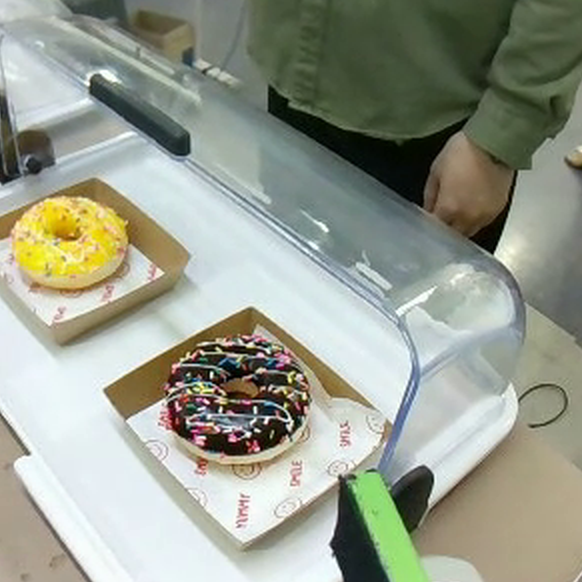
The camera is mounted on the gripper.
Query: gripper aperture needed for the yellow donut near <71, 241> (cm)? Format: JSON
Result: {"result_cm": 9}
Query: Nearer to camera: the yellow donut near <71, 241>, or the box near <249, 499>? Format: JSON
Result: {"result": "box"}
